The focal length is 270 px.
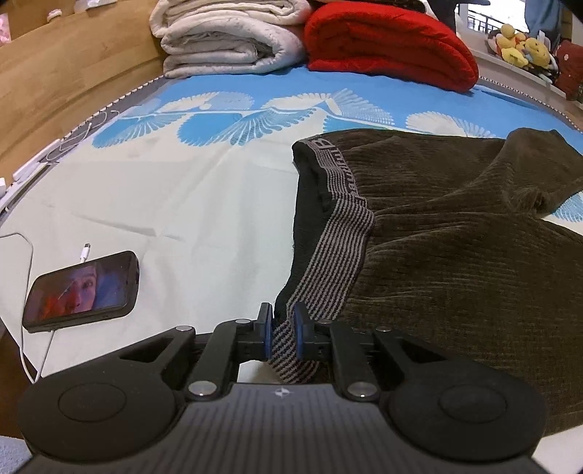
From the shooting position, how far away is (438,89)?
0.640 meters

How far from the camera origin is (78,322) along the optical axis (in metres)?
0.201

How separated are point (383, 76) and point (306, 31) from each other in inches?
11.10

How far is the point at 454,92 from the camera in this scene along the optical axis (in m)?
0.641

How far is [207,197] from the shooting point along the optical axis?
1.023 feet

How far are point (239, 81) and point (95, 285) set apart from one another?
0.709 meters

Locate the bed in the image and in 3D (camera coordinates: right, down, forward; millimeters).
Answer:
(190, 190), at (-121, -67, 326)

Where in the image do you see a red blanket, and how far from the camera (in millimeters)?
(390, 51), 620 millimeters

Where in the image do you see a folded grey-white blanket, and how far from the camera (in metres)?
[233, 40], 0.703 metres

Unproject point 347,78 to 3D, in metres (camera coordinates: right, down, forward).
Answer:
(0.180, -0.476, 0.666)

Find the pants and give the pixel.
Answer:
(456, 226)

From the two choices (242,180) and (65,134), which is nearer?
(242,180)

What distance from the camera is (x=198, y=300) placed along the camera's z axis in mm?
219

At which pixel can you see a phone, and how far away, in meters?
(82, 290), 0.219 meters

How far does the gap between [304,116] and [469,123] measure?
38.6 cm

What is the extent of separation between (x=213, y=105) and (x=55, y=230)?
431 mm

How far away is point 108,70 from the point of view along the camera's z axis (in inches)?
25.81

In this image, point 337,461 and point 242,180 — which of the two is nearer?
point 337,461

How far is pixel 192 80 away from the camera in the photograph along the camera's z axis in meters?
0.784

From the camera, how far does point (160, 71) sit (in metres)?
0.869

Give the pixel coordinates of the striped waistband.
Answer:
[328, 263]

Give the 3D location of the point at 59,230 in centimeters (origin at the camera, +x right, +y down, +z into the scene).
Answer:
(-33.4, -1.9, 29.8)

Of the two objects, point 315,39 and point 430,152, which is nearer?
point 430,152
